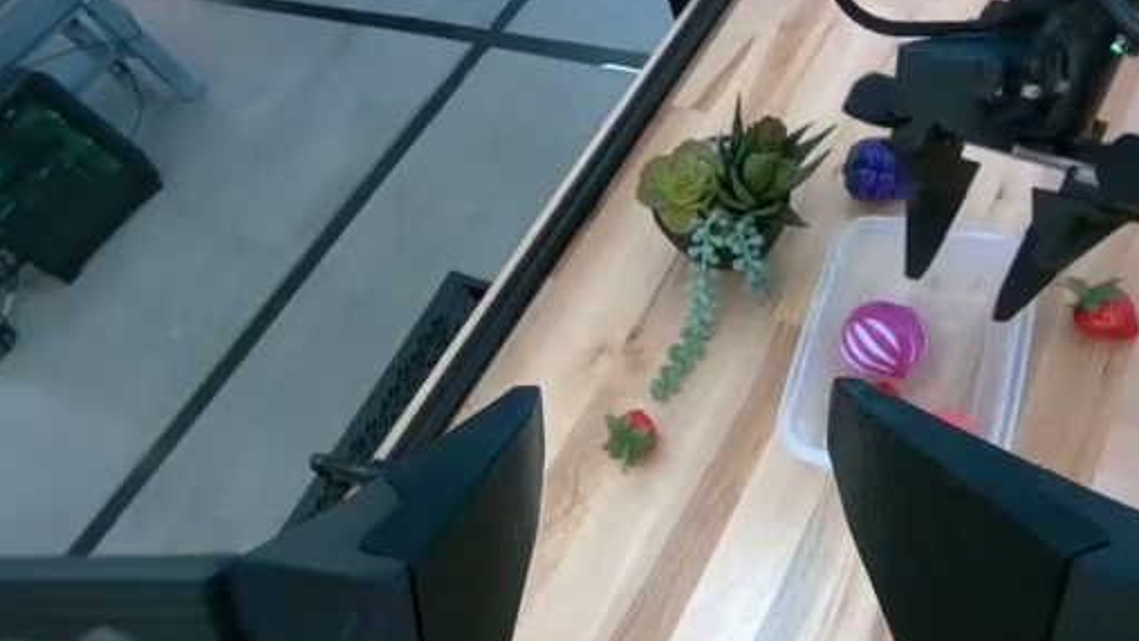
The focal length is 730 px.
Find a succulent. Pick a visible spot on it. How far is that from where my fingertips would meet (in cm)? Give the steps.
Where the fingertips would meet: at (682, 414), depth ≈ 11.0 cm
Succulent: at (676, 182), depth ≈ 51.5 cm
Ahead = object depth − fingertip depth = 51.5 − 11.0 = 40.5 cm
Right of the fingertips ≈ 3.3 cm
Down from the fingertips ≈ -9.3 cm
Distance = √(ahead² + right² + down²) = √(40.5² + 3.3² + (-9.3)²) = 41.7 cm
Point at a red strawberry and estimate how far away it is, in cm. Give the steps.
Position in the image: (631, 444)
Edges: (613, 415), (645, 458)
Size in the image = √((645 − 613)² + (458 − 415)²) = 54 px
True size ≈ 3.5 cm
Distance from the camera = focal length × true size / size in the image = 730 × 3.5 / 54 = 47.3 cm
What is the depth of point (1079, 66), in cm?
32.2
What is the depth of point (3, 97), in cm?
207.1
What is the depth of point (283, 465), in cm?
162.6
